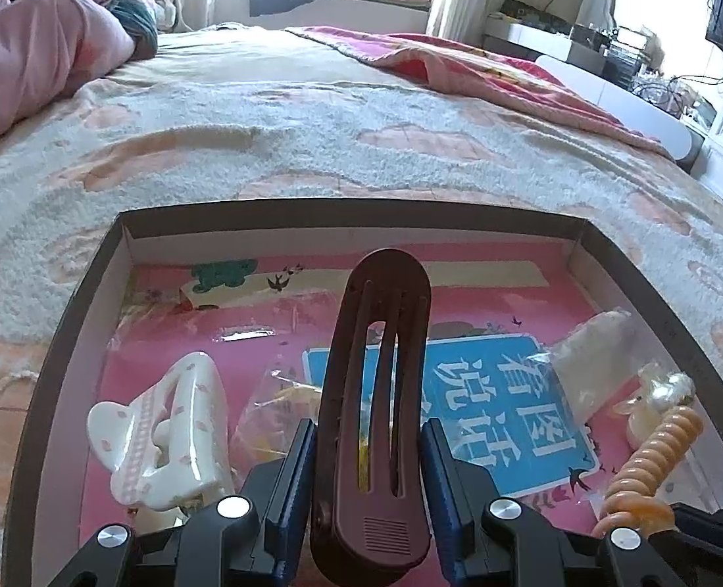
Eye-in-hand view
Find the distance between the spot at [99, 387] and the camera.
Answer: Around 14.5 centimetres
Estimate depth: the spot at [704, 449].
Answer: Around 14.8 centimetres
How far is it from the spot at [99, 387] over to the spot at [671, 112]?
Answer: Around 232.6 centimetres
